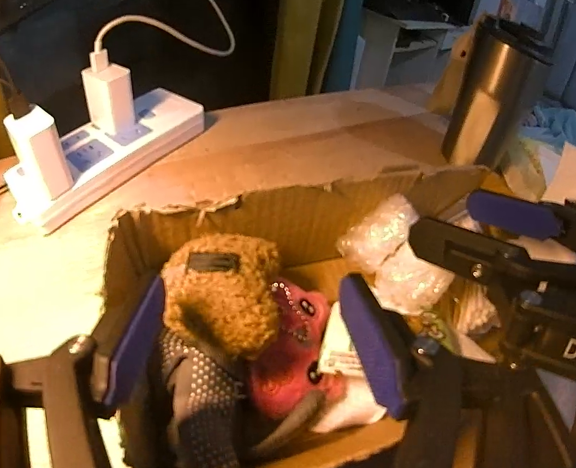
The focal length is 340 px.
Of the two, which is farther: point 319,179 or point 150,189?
point 319,179

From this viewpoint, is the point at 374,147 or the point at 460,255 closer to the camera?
the point at 460,255

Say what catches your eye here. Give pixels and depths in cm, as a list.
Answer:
- curly brown plush toy [225, 296]: 13.4 cm
- torn brown cardboard box [197, 219]: 16.6 cm

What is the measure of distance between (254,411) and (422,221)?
12.3 centimetres

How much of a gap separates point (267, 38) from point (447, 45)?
104.6 cm

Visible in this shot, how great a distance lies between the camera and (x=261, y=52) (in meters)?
0.786

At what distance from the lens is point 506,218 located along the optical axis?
0.159 meters

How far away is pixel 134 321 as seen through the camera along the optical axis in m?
0.086

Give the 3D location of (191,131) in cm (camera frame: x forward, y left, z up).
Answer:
(29.5, 9.0, 9.5)

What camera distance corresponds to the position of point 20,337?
154 millimetres

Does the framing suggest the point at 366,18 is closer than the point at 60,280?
No

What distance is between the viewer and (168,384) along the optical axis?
13.6cm

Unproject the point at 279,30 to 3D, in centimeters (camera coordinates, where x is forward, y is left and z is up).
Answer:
(70.9, 0.9, 49.3)

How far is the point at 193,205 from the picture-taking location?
0.528ft

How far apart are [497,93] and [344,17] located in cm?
70.9

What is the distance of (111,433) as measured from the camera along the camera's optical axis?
0.452 feet

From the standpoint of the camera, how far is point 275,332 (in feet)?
0.437

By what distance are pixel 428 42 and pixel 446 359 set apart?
1474mm
